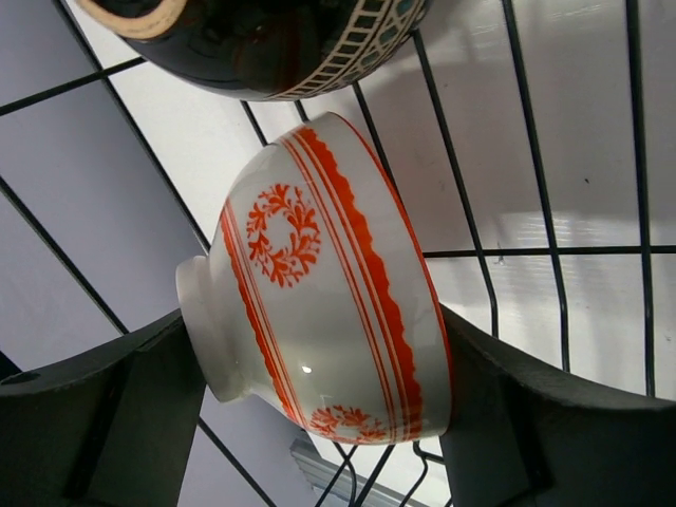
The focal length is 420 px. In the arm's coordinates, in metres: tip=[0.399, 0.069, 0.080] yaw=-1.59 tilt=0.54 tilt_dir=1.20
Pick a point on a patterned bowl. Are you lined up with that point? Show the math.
Patterned bowl: at (311, 308)
Where the gripper would land: (398, 212)
Error right in the picture: about 0.022 m (measured in the arm's xy plane; from this camera angle, the point appears left of the landing spot)
Error up in the picture: about 0.044 m (measured in the arm's xy plane; from this camera angle, the point appears below the landing spot)
Picture right, in the arm's axes = (cos(yaw), sin(yaw)) = (cos(-1.59), sin(-1.59)) = (-0.019, -1.000)
Picture up, in the arm's axes = (-sin(yaw), cos(yaw)) = (1.000, -0.019)
Move = error right * picture right + error up * picture up = 0.022 * (-0.019, -1.000) + 0.044 * (1.000, -0.019) = (0.044, -0.023) m
Goal = tip + move = (0.399, 0.069) + (0.044, -0.023) = (0.443, 0.046) m
Length of the move = sqrt(0.044^2 + (-0.023)^2) = 0.050 m
Lined up (within 0.02 m)? 0.050 >= 0.02, so no
